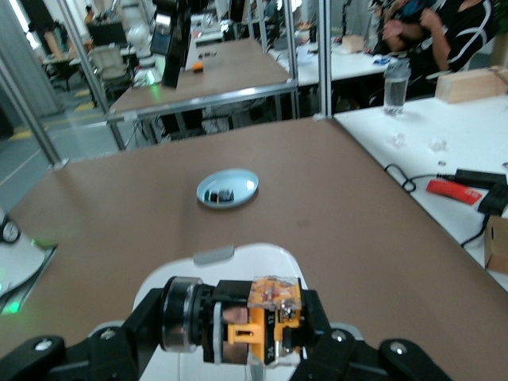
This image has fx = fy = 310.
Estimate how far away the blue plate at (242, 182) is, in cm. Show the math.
True size: about 18.2 cm
Edges: (197, 193), (257, 184)
Size in the image = sqrt((257 - 197)^2 + (193 - 184)^2) = 61 px
Depth = focal length * true size / size in the image = 310 * 18.2 / 61 = 92.5 cm
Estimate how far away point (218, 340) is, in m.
0.125
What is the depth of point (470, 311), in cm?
50.7
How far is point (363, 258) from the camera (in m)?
0.637
